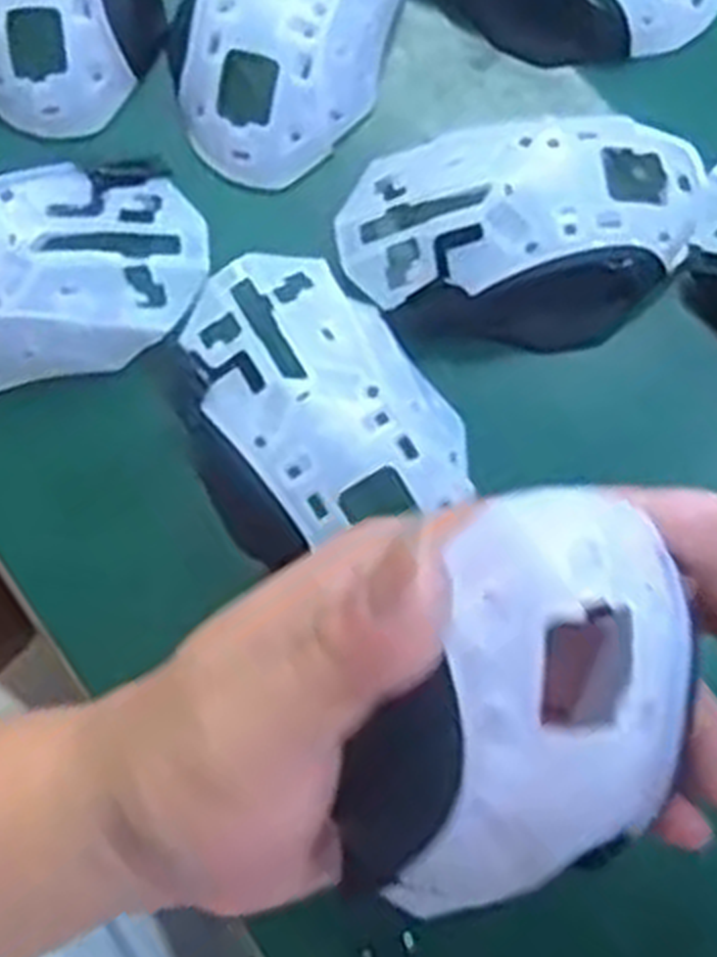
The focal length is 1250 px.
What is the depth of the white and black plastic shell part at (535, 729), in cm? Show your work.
Edge pixels: (632, 502), (416, 920)
True size ≈ 9.5 cm
Size in the image = √((632 - 416)² + (920 - 502)²) = 471 px
Distance = focal length · true size / size in the image = 1250 · 9.5 / 471 = 25.2 cm
